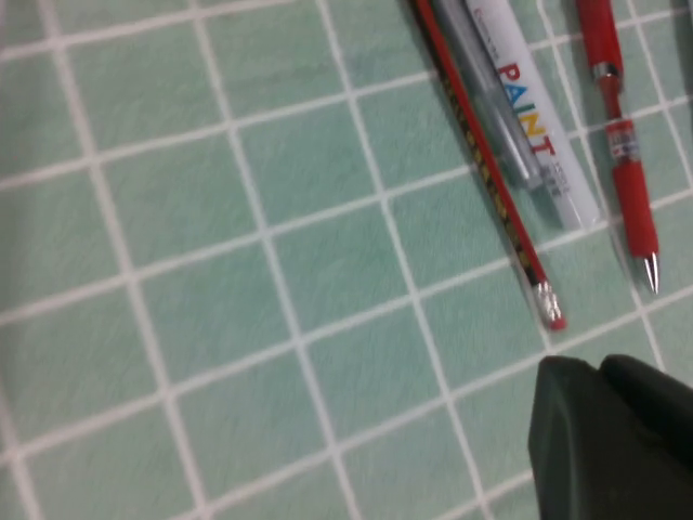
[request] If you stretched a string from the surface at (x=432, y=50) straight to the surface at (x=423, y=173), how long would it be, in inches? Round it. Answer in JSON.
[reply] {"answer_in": 2}
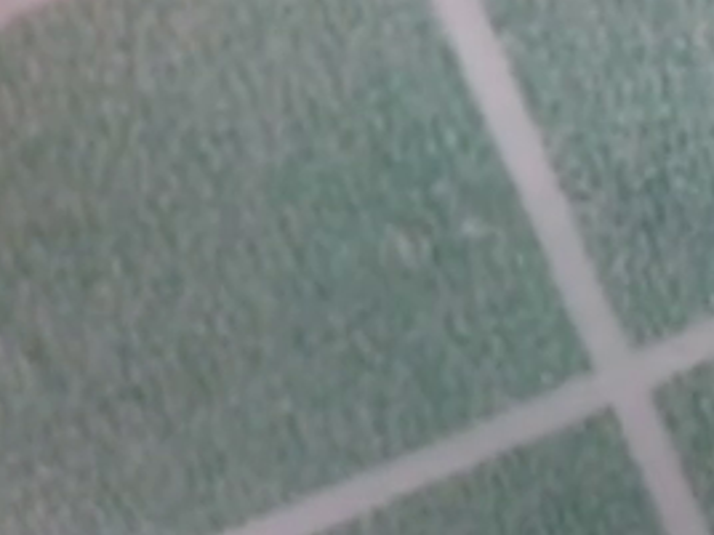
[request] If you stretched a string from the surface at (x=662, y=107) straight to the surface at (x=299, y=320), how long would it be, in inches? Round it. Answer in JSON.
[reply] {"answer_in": 1}
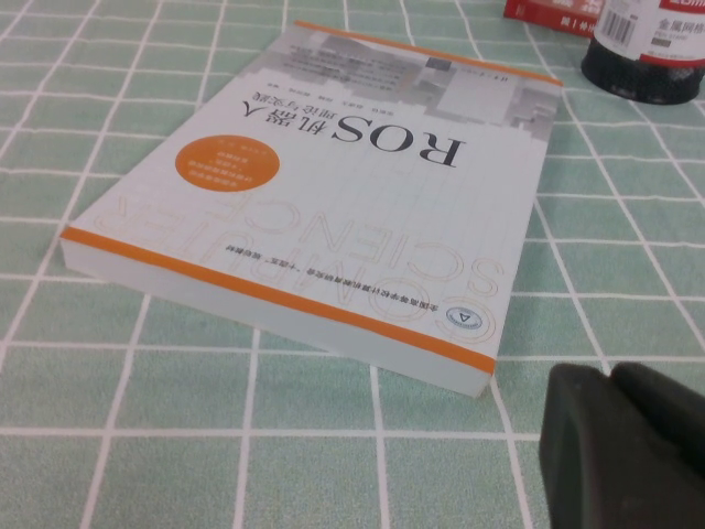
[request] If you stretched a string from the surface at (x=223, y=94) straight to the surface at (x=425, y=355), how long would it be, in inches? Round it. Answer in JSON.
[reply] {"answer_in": 9}
